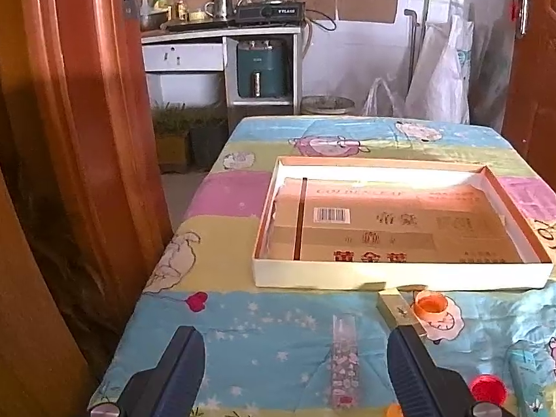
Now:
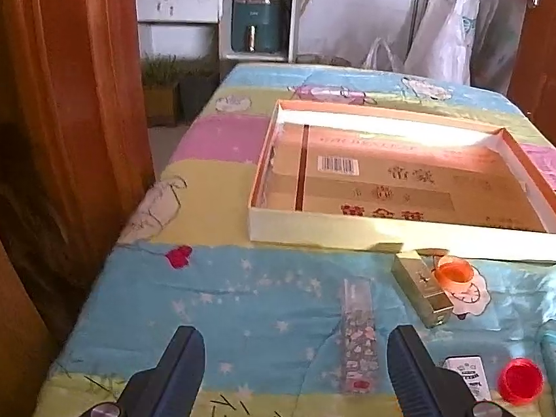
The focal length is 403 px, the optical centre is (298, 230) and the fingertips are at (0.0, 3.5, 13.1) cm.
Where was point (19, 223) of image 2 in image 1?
[63, 279]
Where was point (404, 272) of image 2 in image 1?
[385, 307]
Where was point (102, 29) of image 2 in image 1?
[120, 110]
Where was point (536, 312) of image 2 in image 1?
[506, 334]
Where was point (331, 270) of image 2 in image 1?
[323, 308]
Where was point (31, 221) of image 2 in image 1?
[71, 277]
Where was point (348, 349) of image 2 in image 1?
[335, 372]
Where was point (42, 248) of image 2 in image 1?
[81, 299]
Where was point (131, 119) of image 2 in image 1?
[150, 186]
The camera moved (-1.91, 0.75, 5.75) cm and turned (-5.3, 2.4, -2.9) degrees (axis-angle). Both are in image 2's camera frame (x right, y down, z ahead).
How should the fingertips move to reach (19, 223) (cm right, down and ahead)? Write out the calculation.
Match in image 1: (63, 279)
Lens distortion: too large to triangulate
Depth by eye ≈ 20.9 cm
Right of the camera ≈ -17.5 cm
Down from the camera ≈ -0.4 cm
Offset = (right, down, depth) - fingertips = (-17.5, -0.4, 20.9) - (0.0, 3.5, 13.1) = (-17.5, -3.9, 7.8) cm
Is that point where the fingertips would close? no
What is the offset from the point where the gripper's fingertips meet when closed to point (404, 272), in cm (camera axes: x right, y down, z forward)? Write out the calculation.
Match in image 1: (385, 307)
Lens distortion: small
Corrected for the turn = (385, 307) rotated by (5.3, -2.4, 2.9) degrees = (363, 272)
Disparity in x = 363 - 404 = -41 px
Pixels from centre = 363 - 298 = 65 px
Depth = (focal length * move right - pixels from centre * move ahead) / disparity = (403 * (-1.91) - 65 * 5.75) / (-41) = (-769.73 - 373.75) / (-41) = -1143.48 / (-41) = 27.9 cm
Right of the camera ≈ 7.6 cm
Down from the camera ≈ 3.0 cm
Offset = (right, down, depth) - fingertips = (7.6, 3.0, 27.9) - (0.0, 3.5, 13.1) = (7.6, -0.5, 14.8) cm
Is that point where the fingertips would close? no
